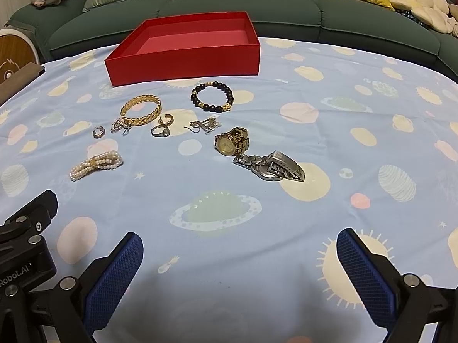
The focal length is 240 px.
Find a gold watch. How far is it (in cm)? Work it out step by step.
Location: (232, 142)
Endpoints: (216, 149), (247, 136)
Size in the image = √((247 - 216)² + (149 - 136)²) = 34 px
Real size ≈ 3.3 cm
Distance from the camera = focal length · real size / size in the image = 240 · 3.3 / 34 = 23.3 cm
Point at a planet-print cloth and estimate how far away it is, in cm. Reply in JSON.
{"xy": [240, 311], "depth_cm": 13.8}
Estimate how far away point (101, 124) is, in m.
0.274
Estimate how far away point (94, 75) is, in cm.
36.8
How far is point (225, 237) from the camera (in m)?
0.177
